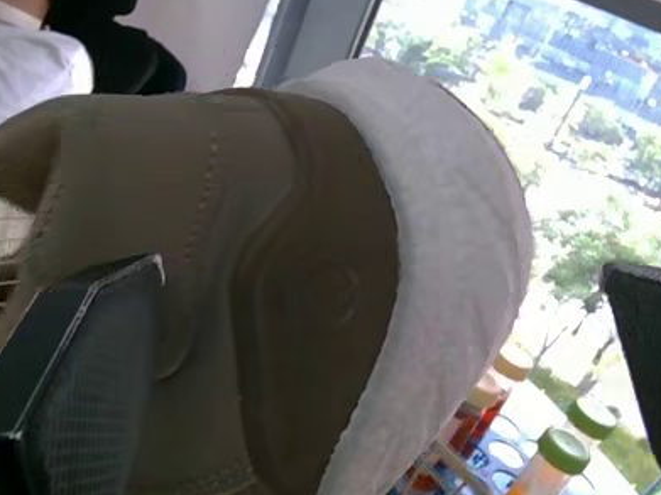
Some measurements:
Which is the more distant of pixel (372, 458) and pixel (90, 318)? Pixel (372, 458).
What is the depth value of pixel (152, 103)? About 12.6 cm.
Guess how far pixel (83, 391) is from the lens. About 7.2 cm.
I want to know how far pixel (399, 338) is from the camera. About 11.9 cm.
How far from the camera would you say pixel (229, 455) is? About 11.4 cm.
Say whether pixel (85, 107) is located less than 20 cm from the camera that shot this. Yes.
How far is pixel (152, 103) from pixel (83, 391)? About 6.9 cm.
Q: distance between pixel (85, 107) and pixel (372, 458)? About 8.2 cm.
